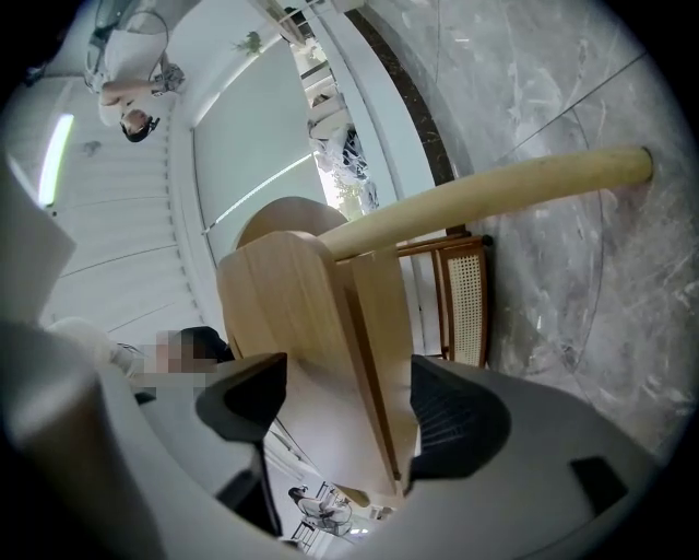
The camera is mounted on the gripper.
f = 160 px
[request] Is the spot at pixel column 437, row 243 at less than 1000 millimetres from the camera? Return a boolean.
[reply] true
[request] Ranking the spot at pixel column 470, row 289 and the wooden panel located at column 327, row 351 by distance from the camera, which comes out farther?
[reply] The spot at pixel column 470, row 289, by depth.
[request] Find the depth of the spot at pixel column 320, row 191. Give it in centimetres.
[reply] Its depth is about 106.8 centimetres.
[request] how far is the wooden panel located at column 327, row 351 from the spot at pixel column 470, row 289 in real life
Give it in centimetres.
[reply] Approximately 60.3 centimetres.
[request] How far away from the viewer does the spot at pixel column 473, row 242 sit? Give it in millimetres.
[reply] The camera is 472 millimetres from the spot at pixel column 473, row 242.
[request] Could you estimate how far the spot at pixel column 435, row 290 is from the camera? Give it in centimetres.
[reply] I'd estimate 84.3 centimetres.
